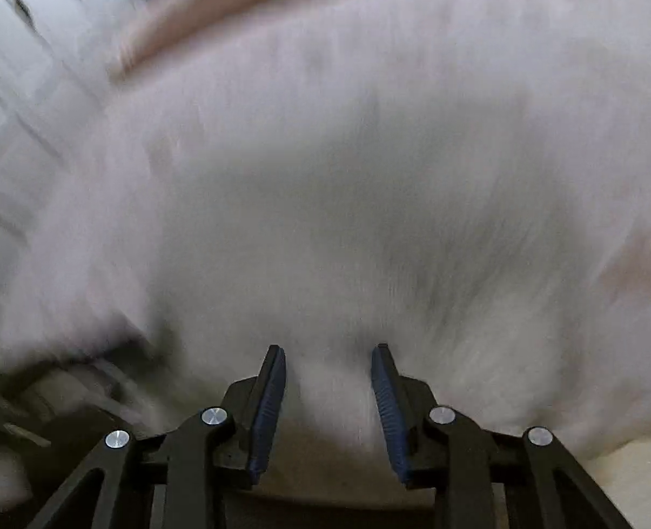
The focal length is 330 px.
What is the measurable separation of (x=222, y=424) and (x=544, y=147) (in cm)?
27.7

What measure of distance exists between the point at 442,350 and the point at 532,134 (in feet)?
0.633

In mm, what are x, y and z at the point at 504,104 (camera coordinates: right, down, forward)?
(163, -147, 248)

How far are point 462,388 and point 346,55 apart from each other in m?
0.405

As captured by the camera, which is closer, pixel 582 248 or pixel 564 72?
pixel 582 248

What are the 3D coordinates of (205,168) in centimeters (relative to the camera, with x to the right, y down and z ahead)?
(-13.5, -10.8, 34.9)

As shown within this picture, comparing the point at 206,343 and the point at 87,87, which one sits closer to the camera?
the point at 206,343

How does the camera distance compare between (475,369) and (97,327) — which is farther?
(97,327)

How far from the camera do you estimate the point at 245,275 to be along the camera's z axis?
0.250 metres

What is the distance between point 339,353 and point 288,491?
95 mm

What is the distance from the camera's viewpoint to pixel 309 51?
42.1cm

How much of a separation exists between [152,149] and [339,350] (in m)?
0.437

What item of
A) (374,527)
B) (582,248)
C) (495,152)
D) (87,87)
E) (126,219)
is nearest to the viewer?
(374,527)

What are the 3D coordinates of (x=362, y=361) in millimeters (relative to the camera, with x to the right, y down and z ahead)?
(22, 57, 191)

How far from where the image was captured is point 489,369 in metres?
0.159

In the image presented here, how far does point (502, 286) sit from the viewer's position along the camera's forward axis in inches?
7.03

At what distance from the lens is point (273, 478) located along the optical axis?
0.574 ft

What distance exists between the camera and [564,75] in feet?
0.794

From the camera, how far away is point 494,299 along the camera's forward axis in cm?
17.7

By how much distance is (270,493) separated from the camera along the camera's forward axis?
0.170 m

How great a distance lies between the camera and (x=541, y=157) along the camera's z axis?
0.687 feet

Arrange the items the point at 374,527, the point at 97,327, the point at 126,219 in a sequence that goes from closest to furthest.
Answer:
the point at 374,527 → the point at 97,327 → the point at 126,219

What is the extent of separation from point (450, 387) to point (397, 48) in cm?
38.6
